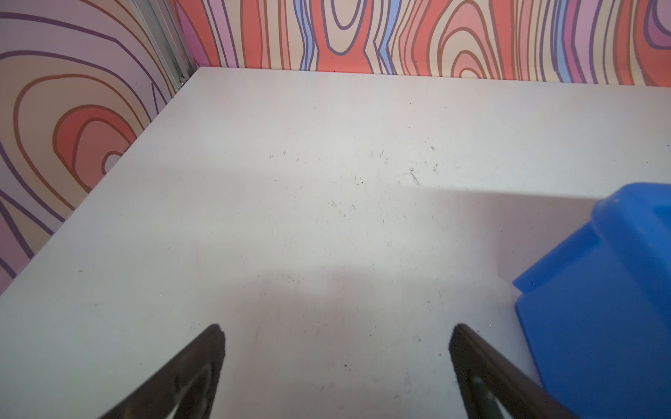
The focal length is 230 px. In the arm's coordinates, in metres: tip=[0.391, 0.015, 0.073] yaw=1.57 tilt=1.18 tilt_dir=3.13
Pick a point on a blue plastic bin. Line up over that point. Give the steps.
Blue plastic bin: at (599, 290)
Going straight down, the gripper lands at: (333, 368)
Error right in the picture ≈ 0.111 m
Error up in the picture ≈ 0.015 m
Picture right, in the arm's axes = (cos(yaw), sin(yaw)) = (cos(1.57), sin(1.57)) = (0.001, 1.000)
Picture up, in the arm's axes = (-sin(yaw), cos(yaw)) = (-1.000, 0.001)
Move = error right × picture right + error up × picture up = 0.111 × (0.001, 1.000) + 0.015 × (-1.000, 0.001) = (-0.015, 0.111) m
Target = tip + move = (0.391, 0.015) + (-0.015, 0.111) = (0.376, 0.126) m
Distance to move = √((-0.015)² + 0.111²) = 0.112 m
Lined up before moving (within 0.02 m)? 0.112 ≥ 0.02, so no
